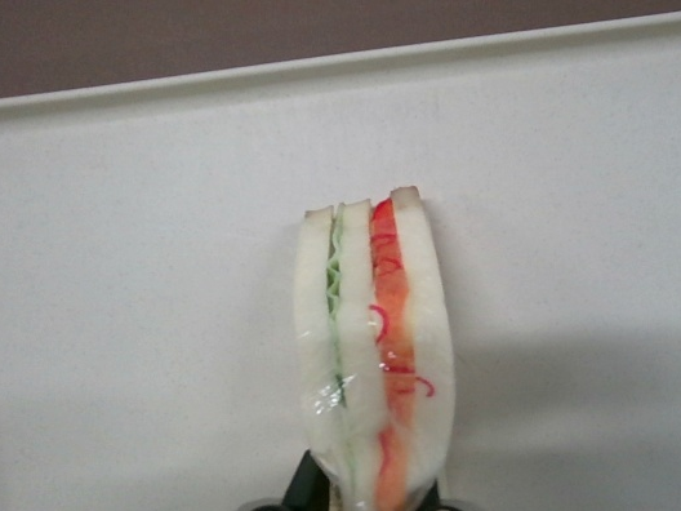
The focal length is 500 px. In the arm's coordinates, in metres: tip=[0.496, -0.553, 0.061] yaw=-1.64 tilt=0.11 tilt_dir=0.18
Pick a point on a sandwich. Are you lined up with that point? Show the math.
Sandwich: at (375, 349)
Where the gripper would land: (371, 476)
Gap right in the picture ≈ 0.005 m
Gap up in the picture ≈ 0.045 m
Picture right, in the arm's axes = (cos(yaw), sin(yaw)) = (cos(-1.64), sin(-1.64)) = (-0.069, -0.998)
Picture up, in the arm's axes = (-sin(yaw), cos(yaw)) = (0.998, -0.069)
Move = gap right * picture right + gap up * picture up = 0.005 * (-0.069, -0.998) + 0.045 * (0.998, -0.069) = (0.045, -0.008) m
Target = tip + move = (0.496, -0.553) + (0.045, -0.008) = (0.541, -0.561) m
Length of the move = sqrt(0.045^2 + (-0.008)^2) = 0.046 m
Lined up (within 0.02 m)? 0.046 >= 0.02, so no
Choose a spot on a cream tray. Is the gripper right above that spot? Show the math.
Cream tray: at (611, 258)
Where the gripper would land: (371, 476)
Gap right in the picture ≈ 0.097 m
Gap up in the picture ≈ 0.073 m
Picture right, in the arm's axes = (cos(yaw), sin(yaw)) = (cos(-1.64), sin(-1.64)) = (-0.069, -0.998)
Picture up, in the arm's axes = (-sin(yaw), cos(yaw)) = (0.998, -0.069)
Move = gap right * picture right + gap up * picture up = 0.097 * (-0.069, -0.998) + 0.073 * (0.998, -0.069) = (0.066, -0.102) m
Target = tip + move = (0.496, -0.553) + (0.066, -0.102) = (0.562, -0.655) m
Length of the move = sqrt(0.066^2 + (-0.102)^2) = 0.121 m
Lined up (within 0.02 m)? 0.121 >= 0.02, so no
